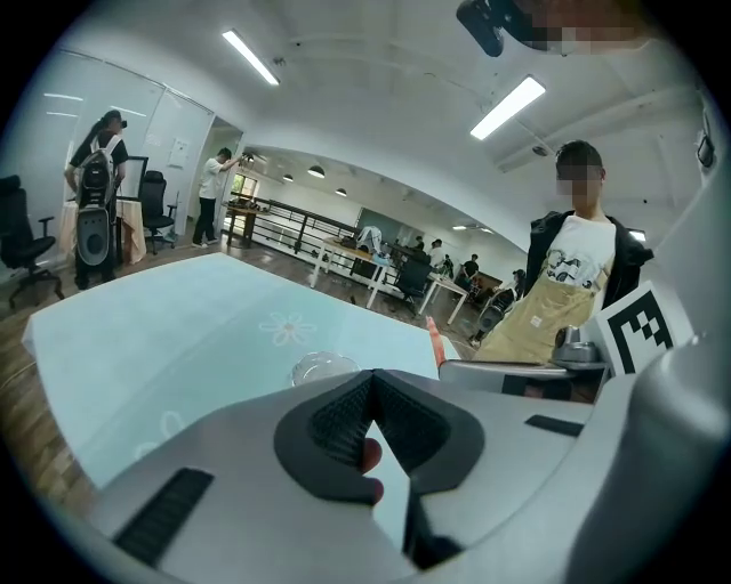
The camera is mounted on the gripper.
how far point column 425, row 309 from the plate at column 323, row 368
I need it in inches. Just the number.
121.4
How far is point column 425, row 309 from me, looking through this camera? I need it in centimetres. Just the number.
318.7
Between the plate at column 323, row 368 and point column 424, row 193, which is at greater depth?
point column 424, row 193
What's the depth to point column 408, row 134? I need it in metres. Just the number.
2.235
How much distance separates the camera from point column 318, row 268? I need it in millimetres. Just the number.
2258
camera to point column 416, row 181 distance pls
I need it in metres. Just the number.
2.567
